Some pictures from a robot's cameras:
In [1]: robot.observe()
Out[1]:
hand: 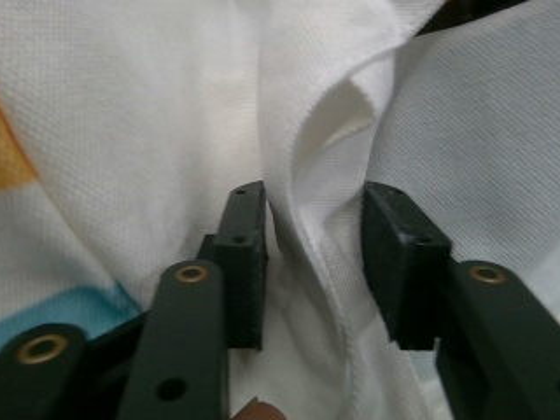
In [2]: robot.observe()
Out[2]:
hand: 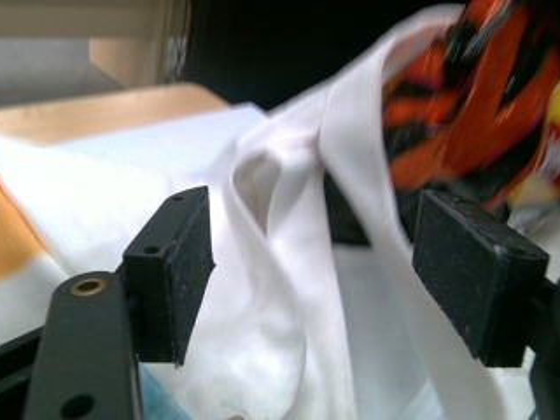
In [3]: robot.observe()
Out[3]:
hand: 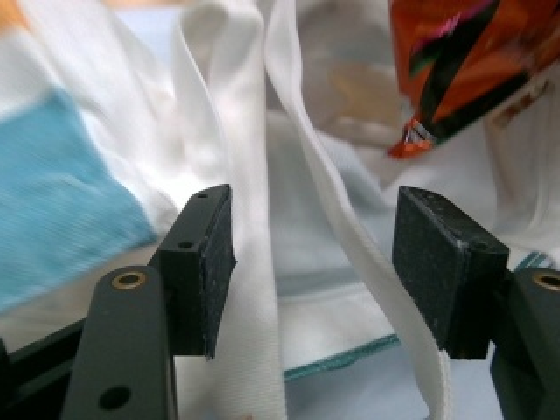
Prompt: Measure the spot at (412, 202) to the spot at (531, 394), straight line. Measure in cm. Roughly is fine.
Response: Looks like 5 centimeters.

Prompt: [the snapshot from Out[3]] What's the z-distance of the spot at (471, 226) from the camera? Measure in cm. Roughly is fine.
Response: 8 centimeters or so.

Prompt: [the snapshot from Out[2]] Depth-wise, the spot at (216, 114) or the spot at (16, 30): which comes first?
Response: It's the spot at (216, 114).

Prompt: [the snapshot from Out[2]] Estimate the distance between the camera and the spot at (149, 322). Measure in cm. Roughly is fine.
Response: About 7 centimeters from the camera.

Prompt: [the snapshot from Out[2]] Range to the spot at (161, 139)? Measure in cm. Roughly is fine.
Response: Its depth is about 35 centimeters.

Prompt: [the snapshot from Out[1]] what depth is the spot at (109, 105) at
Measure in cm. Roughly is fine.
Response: Roughly 9 centimeters.

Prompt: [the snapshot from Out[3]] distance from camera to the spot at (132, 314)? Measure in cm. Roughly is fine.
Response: I'd estimate 6 centimeters.

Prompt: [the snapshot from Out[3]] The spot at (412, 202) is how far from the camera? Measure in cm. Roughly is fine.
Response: 10 centimeters from the camera.

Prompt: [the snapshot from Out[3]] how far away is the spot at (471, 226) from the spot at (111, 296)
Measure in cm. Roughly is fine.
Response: Roughly 7 centimeters.

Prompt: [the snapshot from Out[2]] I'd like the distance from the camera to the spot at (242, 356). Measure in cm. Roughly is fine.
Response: Close to 19 centimeters.

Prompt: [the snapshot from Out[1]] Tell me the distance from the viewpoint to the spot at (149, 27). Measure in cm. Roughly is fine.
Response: Its depth is about 10 centimeters.

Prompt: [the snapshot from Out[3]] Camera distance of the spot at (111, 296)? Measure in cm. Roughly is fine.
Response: Somewhere near 6 centimeters.

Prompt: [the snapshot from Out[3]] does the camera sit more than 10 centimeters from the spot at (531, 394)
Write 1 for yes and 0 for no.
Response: 0

